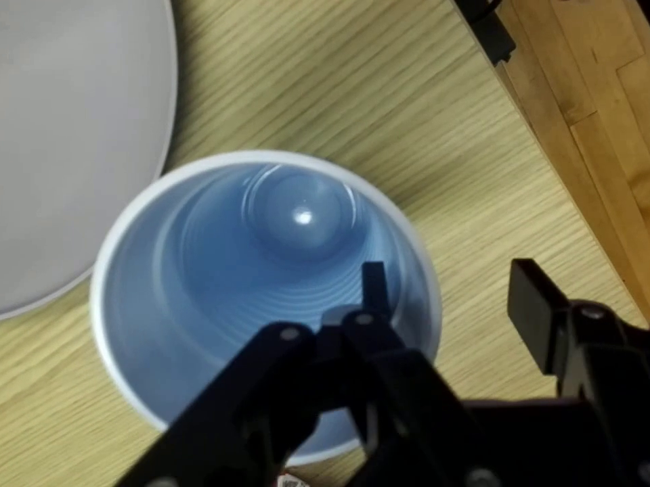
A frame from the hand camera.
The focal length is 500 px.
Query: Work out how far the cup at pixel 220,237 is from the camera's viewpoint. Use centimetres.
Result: 21.4 centimetres
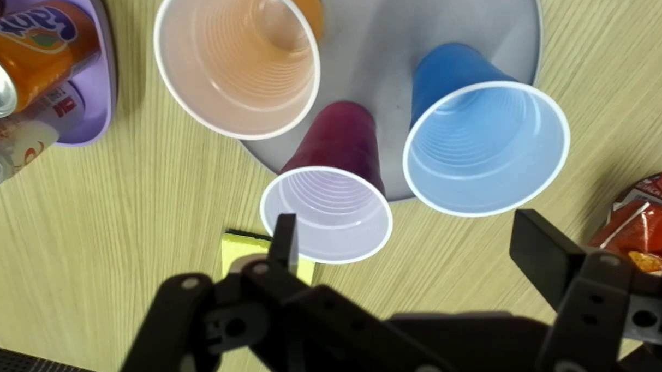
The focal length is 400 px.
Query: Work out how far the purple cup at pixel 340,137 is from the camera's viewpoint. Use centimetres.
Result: 28.4 centimetres
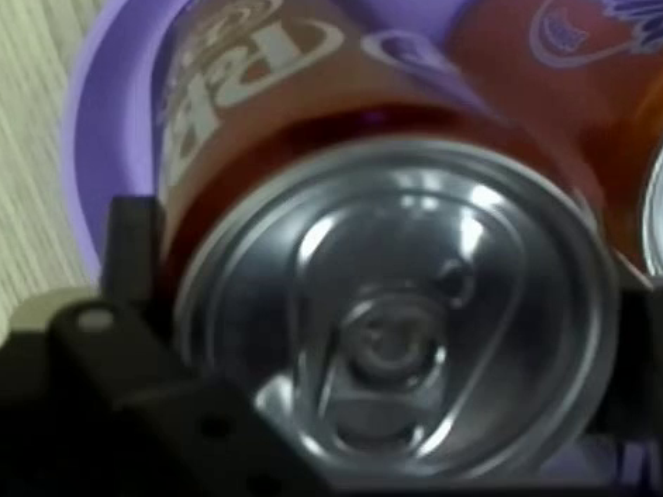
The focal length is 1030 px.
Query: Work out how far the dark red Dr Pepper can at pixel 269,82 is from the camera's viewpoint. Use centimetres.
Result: 14.5 centimetres
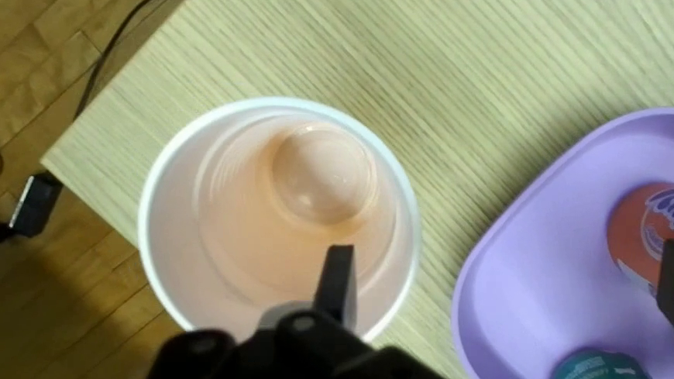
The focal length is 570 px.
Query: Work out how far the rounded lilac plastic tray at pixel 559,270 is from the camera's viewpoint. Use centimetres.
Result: 30.0 centimetres
